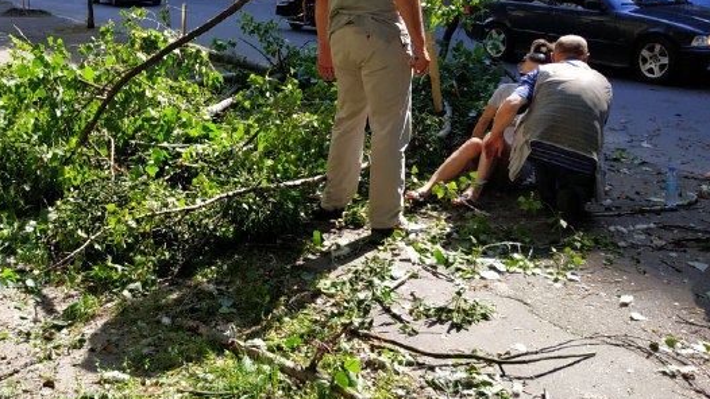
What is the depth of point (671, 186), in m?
5.982
